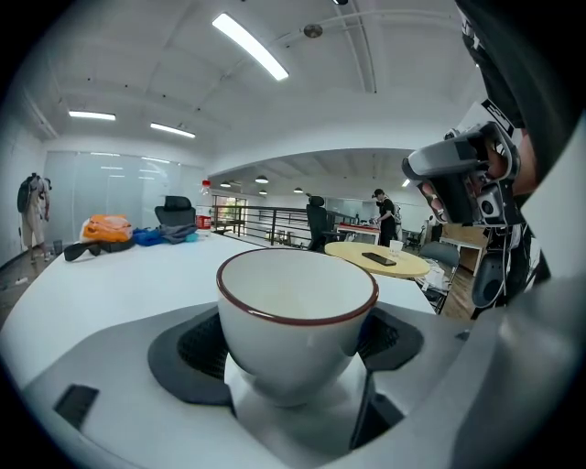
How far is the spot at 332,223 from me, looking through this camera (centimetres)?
254.8

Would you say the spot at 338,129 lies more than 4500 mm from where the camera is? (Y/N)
N

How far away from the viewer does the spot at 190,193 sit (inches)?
162.4

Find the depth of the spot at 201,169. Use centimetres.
432.3

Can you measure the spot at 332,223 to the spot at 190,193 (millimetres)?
4831

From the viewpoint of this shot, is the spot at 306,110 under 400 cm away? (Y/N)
Y

